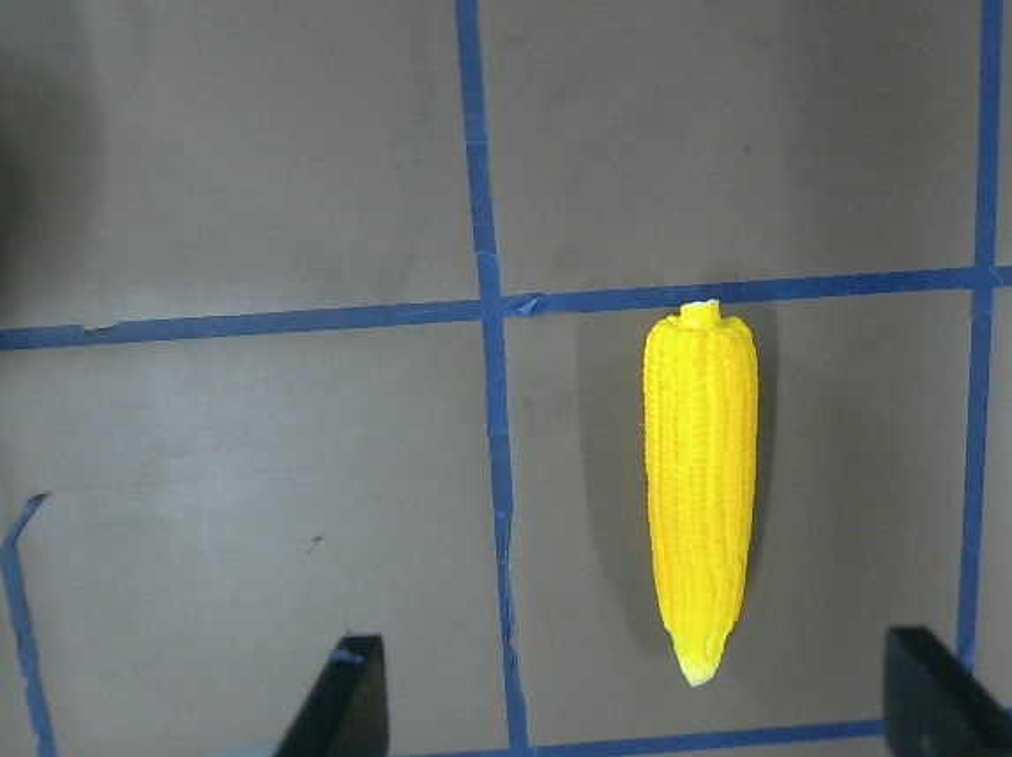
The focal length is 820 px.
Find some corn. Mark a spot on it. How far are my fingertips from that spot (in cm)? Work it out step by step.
Where the fingertips would meet: at (629, 650), depth ≈ 16.0 cm
Corn: at (700, 357), depth ≈ 34.9 cm
Ahead = object depth - fingertip depth = 34.9 - 16.0 = 18.9 cm
Right of the fingertips ≈ 4.4 cm
Down from the fingertips ≈ -5.7 cm
Total distance = √(ahead² + right² + down²) = √(18.9² + 4.4² + (-5.7)²) = 20.2 cm
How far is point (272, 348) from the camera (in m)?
0.384
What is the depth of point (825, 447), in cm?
40.4
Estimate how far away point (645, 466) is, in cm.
40.2
